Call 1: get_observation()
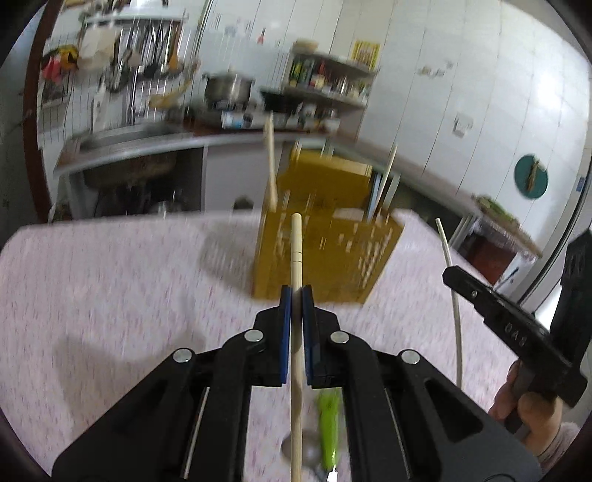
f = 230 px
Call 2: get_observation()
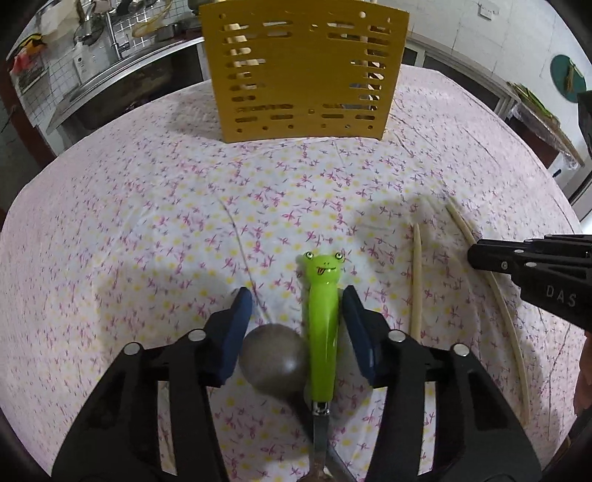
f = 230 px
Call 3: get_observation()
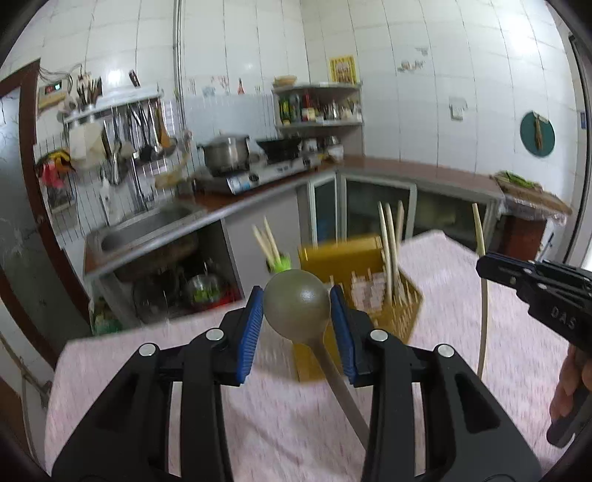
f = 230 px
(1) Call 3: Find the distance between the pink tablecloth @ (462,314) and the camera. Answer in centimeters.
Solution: about 31.8 cm
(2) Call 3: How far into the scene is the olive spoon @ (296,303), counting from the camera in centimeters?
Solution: about 11.4 cm
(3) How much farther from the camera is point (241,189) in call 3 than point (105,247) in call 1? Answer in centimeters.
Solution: 76.5 cm
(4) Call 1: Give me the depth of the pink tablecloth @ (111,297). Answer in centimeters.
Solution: about 20.2 cm
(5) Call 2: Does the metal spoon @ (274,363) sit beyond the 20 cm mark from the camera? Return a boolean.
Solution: false
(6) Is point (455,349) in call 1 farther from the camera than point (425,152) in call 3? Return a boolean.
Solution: false
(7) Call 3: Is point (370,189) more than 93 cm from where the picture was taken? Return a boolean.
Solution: true
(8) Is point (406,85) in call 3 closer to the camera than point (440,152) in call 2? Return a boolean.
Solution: false
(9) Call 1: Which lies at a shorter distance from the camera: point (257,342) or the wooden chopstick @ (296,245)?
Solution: point (257,342)
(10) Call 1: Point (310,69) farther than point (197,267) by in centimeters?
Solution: about 119.5 cm
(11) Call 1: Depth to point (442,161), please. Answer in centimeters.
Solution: about 147.0 cm
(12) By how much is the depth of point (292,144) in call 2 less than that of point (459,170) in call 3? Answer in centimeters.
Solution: 117.7 cm
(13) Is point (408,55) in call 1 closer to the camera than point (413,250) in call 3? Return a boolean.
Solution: false
